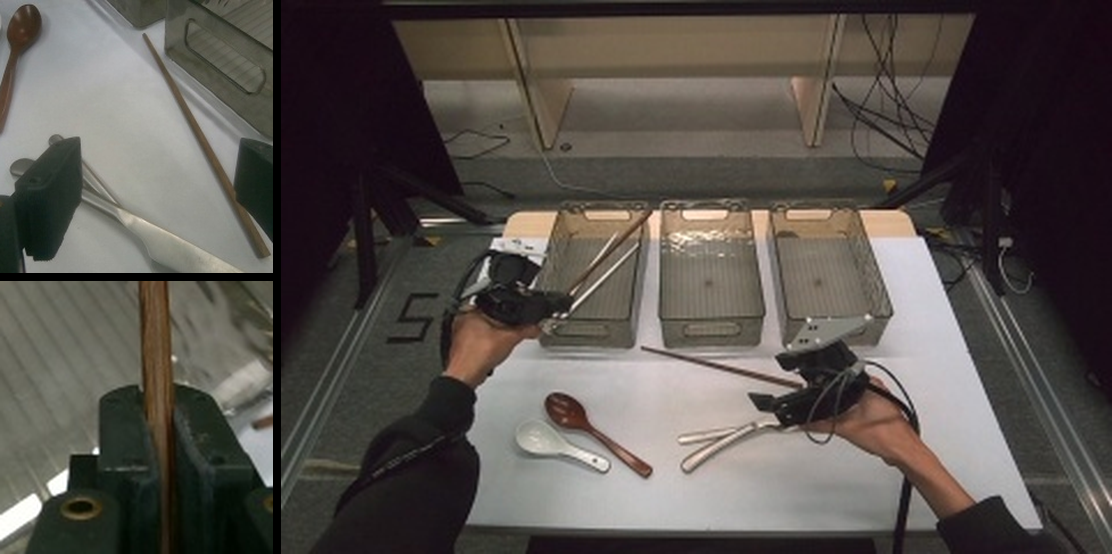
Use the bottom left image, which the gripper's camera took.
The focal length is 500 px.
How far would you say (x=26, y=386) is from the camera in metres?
0.23

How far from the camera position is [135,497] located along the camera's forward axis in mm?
77

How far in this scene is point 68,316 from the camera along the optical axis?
25.1 cm

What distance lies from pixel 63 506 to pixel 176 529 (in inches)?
1.01

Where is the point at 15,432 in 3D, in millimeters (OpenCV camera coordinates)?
(-55, 7, 224)

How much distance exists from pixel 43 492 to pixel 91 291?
4.27 inches

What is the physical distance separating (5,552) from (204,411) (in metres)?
0.14

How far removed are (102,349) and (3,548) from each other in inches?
4.09

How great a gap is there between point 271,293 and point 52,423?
0.385ft

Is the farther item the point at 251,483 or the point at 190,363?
the point at 190,363

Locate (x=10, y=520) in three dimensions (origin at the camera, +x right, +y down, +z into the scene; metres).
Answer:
(-0.053, 0.043, 0.209)

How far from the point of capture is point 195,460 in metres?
0.08

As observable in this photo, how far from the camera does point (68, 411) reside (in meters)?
0.23

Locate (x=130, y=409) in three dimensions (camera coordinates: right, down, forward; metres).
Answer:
(-0.001, -0.002, 0.100)

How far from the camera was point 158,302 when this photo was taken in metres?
0.10

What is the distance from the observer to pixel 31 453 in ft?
0.73

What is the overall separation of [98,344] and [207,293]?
2.65 inches

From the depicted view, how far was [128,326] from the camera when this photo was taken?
0.25 m

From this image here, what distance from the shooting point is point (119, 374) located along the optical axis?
0.24 metres
